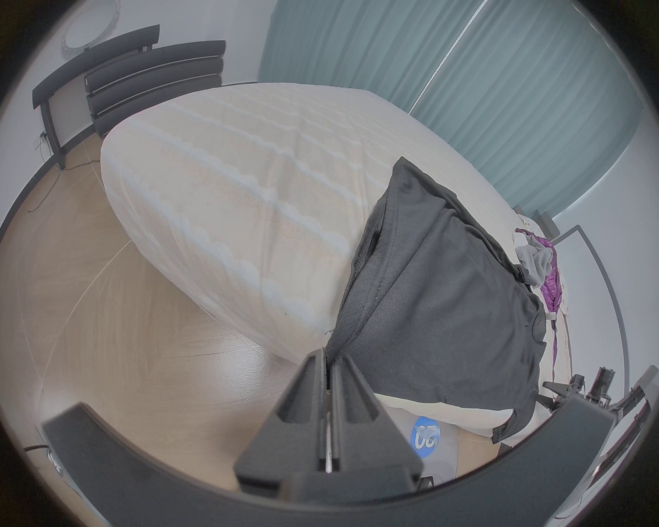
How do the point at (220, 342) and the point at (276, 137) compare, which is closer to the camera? the point at (276, 137)
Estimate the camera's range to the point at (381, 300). 146 mm
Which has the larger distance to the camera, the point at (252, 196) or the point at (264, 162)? the point at (264, 162)
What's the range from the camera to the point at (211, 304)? 218 mm
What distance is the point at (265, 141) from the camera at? 211 mm
